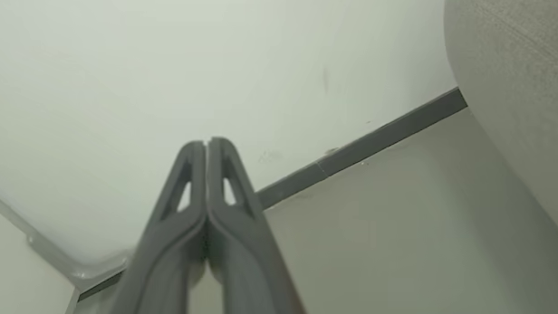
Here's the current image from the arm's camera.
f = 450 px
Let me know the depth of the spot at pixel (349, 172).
about 96.6 cm

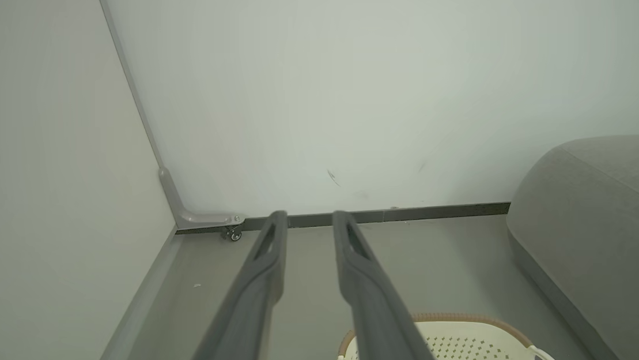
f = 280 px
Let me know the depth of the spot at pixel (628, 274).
about 41.2 cm

